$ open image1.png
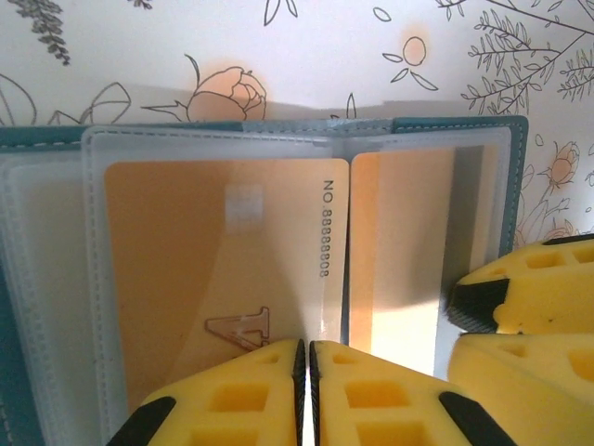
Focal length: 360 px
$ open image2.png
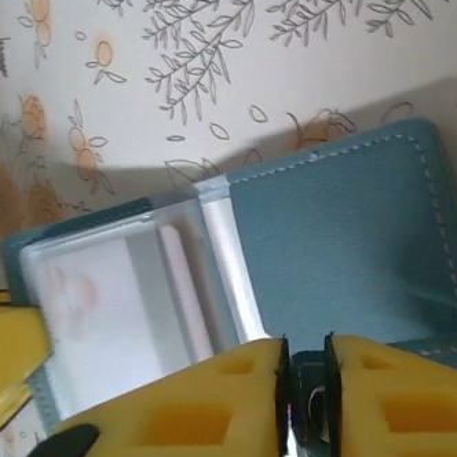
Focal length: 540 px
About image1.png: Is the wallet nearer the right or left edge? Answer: right
